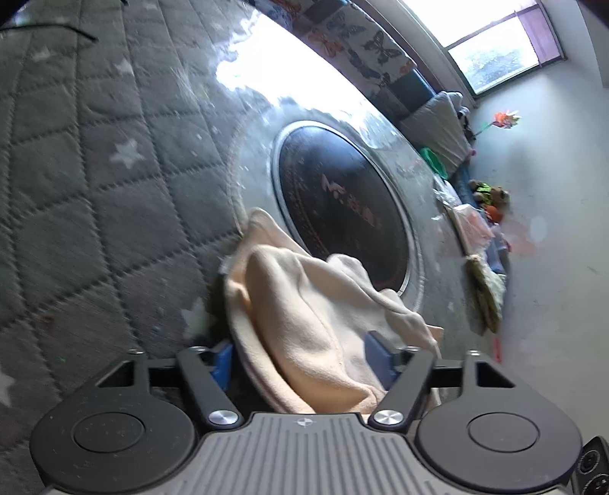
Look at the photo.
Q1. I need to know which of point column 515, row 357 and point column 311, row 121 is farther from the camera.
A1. point column 515, row 357

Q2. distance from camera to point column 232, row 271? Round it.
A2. ~7 inches

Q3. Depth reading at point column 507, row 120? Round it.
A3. ~65 inches

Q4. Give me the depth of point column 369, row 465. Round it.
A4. ~2 inches

